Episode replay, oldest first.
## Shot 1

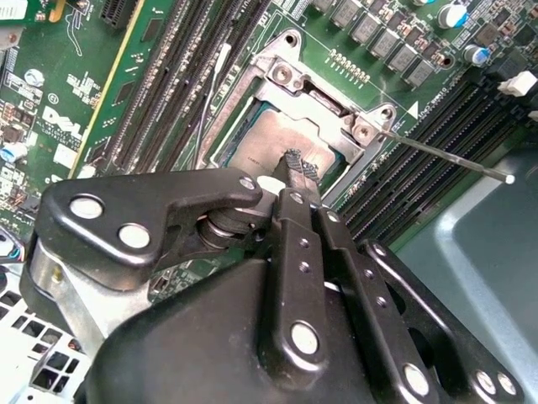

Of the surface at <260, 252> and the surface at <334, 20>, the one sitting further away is the surface at <334, 20>.
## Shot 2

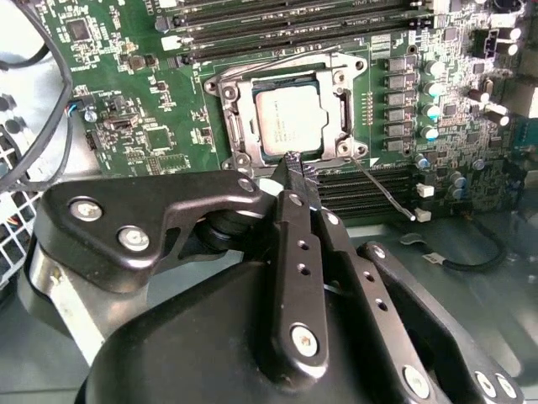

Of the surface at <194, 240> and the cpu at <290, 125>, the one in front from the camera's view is the surface at <194, 240>.
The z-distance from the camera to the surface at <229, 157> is 238 mm.
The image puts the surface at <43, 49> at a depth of 211 mm.
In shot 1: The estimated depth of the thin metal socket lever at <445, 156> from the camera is 114 mm.
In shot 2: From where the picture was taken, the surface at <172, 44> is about 188 mm away.
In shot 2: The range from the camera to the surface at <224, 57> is 205 mm.
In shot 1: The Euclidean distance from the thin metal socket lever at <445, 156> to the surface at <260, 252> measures 72 mm.
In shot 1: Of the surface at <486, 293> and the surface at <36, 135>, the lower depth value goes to the surface at <486, 293>.
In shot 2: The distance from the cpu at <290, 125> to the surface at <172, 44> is 85 mm.
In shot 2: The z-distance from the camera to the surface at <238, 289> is 76 mm.
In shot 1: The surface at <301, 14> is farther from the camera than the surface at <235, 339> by 77 mm.
